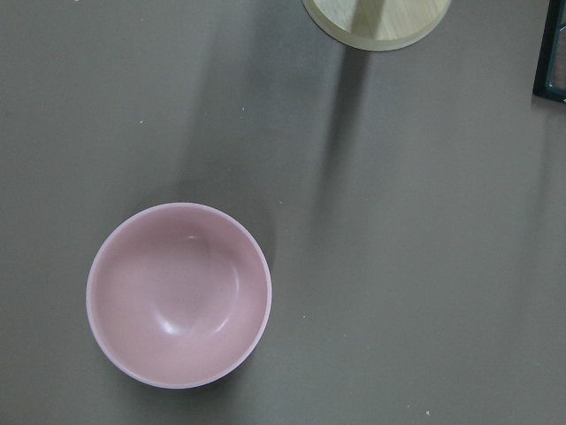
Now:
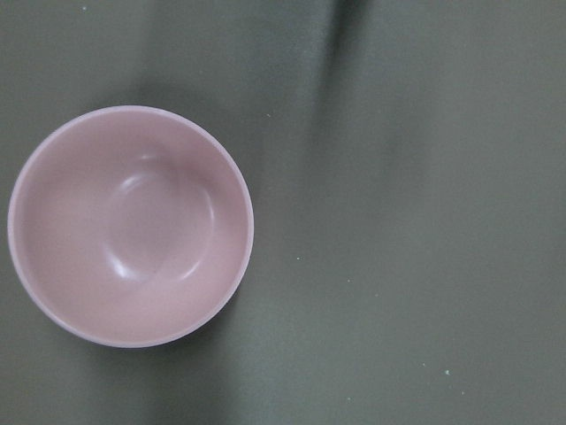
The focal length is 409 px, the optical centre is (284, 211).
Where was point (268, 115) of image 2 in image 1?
[280, 202]
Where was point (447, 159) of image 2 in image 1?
[421, 236]
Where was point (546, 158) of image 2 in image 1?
[499, 235]
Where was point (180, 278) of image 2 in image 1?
[210, 333]
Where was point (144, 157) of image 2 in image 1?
[184, 235]
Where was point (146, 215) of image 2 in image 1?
[184, 281]
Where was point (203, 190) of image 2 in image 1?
[230, 262]
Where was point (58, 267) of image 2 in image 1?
[118, 325]
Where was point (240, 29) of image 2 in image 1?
[259, 138]
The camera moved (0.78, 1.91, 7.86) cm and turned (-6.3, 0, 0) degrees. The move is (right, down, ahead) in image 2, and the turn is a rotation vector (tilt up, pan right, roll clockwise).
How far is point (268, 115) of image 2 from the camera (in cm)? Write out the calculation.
In image 1: (280, 202)
Lens distortion: small
Without the rotation = (280, 202) rotated by (6.3, 0, 0) degrees = (280, 157)
Disparity in y = 157 - 115 = 42 px
Pixels from centre = 157 - 211 = -54 px
Depth = (focal length × move down - pixels from centre × move ahead) / disparity = (409 × 1.91 - (-54) × 7.86) / 42 = (781.19 - (-424.44)) / 42 = 1205.63 / 42 = 28.7 cm
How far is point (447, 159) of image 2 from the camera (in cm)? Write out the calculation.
In image 1: (421, 236)
Lens distortion: small
Without the rotation = (421, 236) rotated by (6.3, 0, 0) degrees = (421, 191)
Disparity in y = 191 - 159 = 32 px
Pixels from centre = 191 - 211 = -20 px
Depth = (focal length × move down - pixels from centre × move ahead) / disparity = (409 × 1.91 - (-20) × 7.86) / 32 = (781.19 - (-157.2)) / 32 = 938.39 / 32 = 29.3 cm
